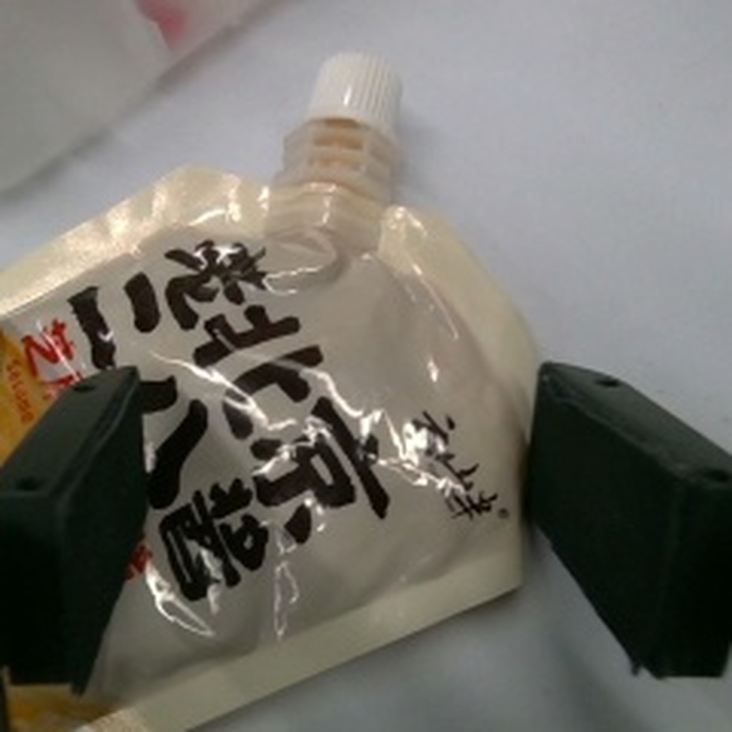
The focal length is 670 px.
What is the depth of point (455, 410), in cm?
10.2
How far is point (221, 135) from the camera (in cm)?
14.6
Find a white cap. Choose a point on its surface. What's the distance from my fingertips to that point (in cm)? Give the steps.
Where the fingertips would meet: at (331, 405), depth ≈ 11.2 cm
White cap: at (358, 83), depth ≈ 12.2 cm
Forward = object depth - fingertip depth = 12.2 - 11.2 = 1.0 cm
Right of the fingertips ≈ 0.6 cm
Down from the fingertips ≈ -5.9 cm
Straight-line distance = √(forward² + right² + down²) = √(1.0² + 0.6² + (-5.9)²) = 6.0 cm
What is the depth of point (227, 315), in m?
0.109
